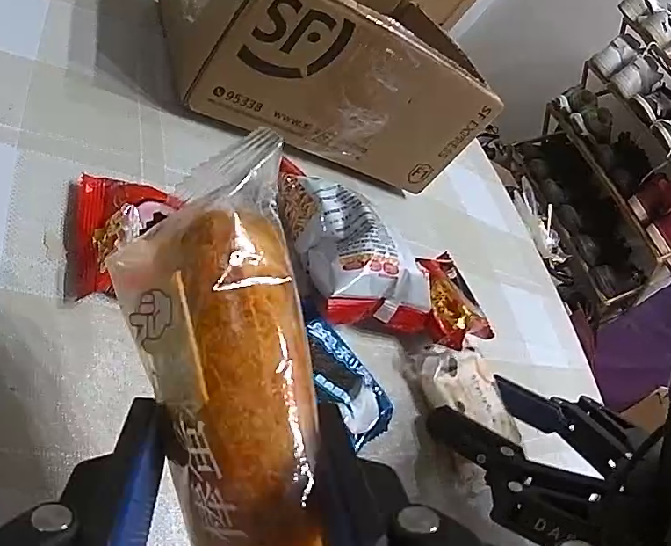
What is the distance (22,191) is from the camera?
0.21m

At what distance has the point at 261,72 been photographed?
298 mm

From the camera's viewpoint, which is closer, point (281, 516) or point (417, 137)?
point (281, 516)

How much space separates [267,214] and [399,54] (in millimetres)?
233

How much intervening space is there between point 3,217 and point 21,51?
0.13 metres

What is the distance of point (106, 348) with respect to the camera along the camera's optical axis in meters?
0.20

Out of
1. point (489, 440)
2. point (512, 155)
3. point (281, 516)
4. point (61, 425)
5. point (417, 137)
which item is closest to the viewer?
point (281, 516)

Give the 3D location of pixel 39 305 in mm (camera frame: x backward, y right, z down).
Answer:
(-185, -113, 12)

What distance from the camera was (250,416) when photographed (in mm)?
108

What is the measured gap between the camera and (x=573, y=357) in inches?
19.69

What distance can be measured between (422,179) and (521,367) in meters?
0.17

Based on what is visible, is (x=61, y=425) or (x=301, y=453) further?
(x=61, y=425)

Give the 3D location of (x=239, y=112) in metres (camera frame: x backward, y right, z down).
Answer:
(-0.316, -0.056, -0.098)

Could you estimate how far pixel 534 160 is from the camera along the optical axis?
86.73 inches

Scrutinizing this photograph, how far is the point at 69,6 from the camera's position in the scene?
0.31m

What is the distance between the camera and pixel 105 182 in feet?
0.76

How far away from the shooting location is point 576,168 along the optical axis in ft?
6.85

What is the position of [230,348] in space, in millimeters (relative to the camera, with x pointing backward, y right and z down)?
(-109, -21, 16)

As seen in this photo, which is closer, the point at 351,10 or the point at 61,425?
the point at 61,425

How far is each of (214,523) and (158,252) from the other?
61 millimetres

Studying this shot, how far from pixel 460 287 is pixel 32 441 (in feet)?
0.90

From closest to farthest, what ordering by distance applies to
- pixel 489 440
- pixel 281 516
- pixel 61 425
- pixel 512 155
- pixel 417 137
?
1. pixel 281 516
2. pixel 61 425
3. pixel 489 440
4. pixel 417 137
5. pixel 512 155

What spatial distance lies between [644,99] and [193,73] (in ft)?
6.46
